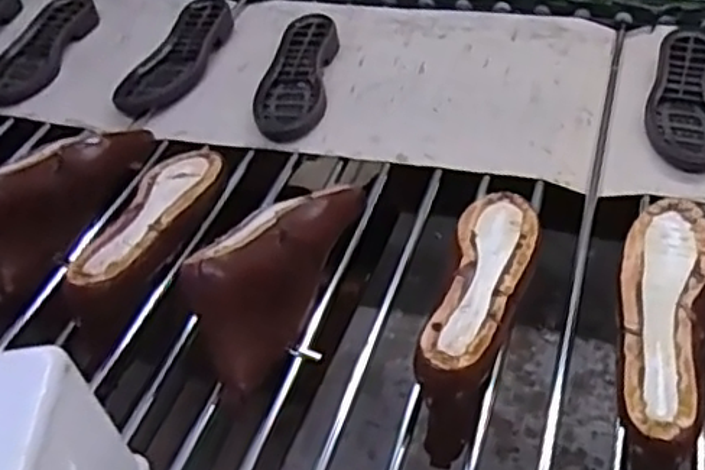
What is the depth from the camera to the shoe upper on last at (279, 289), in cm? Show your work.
Edges: (347, 184), (241, 396)
Real span parallel to the image plane ≈ 22.3 cm
Span in pixels = √((347 - 241)² + (396 - 184)²) = 237 px
Focal length ≈ 810 px
Distance = focal length × real span / span in pixels = 810 × 22.3 / 237 = 76.2 cm
